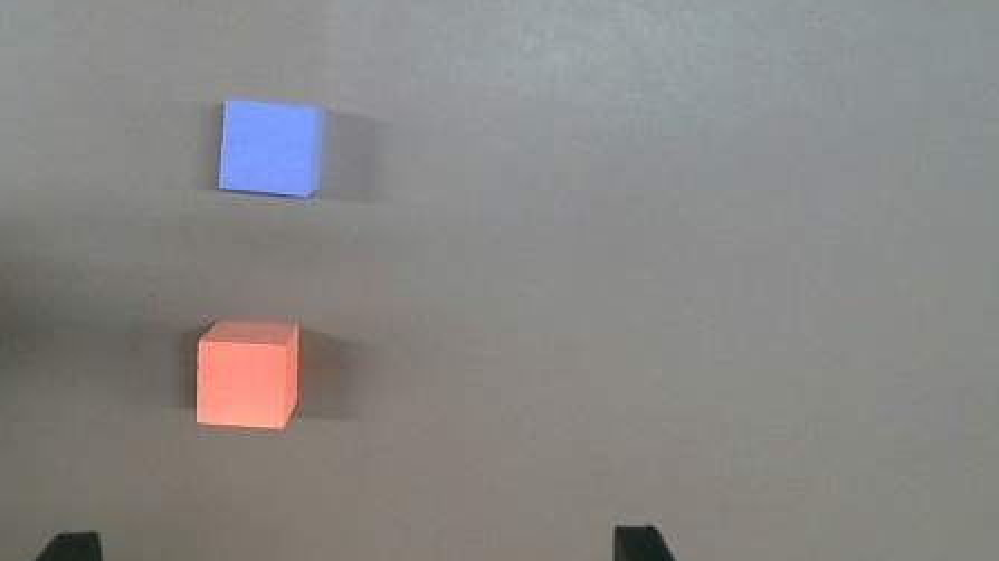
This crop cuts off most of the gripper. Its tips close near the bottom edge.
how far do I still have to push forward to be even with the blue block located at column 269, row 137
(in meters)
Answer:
About 0.420 meters.
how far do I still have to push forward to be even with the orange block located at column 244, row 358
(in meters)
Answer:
About 0.428 meters.
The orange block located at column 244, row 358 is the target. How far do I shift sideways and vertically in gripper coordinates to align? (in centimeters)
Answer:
Left by 10.4 centimeters; down by 7.9 centimeters.
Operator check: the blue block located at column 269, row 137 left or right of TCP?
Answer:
Left.
